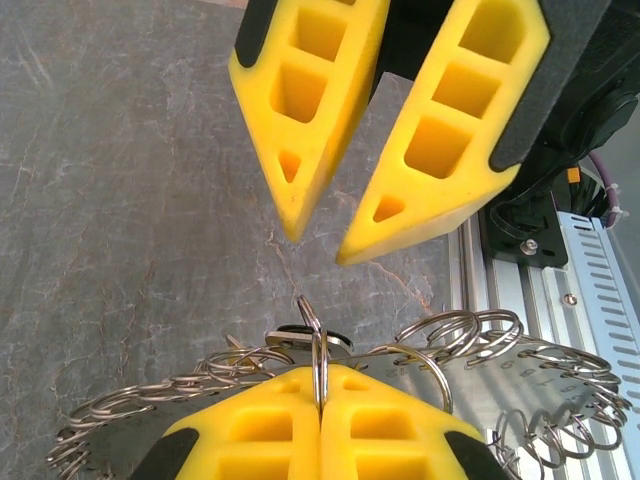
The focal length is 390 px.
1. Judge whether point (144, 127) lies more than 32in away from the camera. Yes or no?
no
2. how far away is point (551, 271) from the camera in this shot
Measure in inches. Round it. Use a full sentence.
The distance from the camera to point (551, 271) is 13in.
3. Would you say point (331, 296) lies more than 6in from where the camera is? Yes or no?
yes
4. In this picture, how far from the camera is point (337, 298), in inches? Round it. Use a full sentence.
From the lens, point (337, 298) is about 11in away.
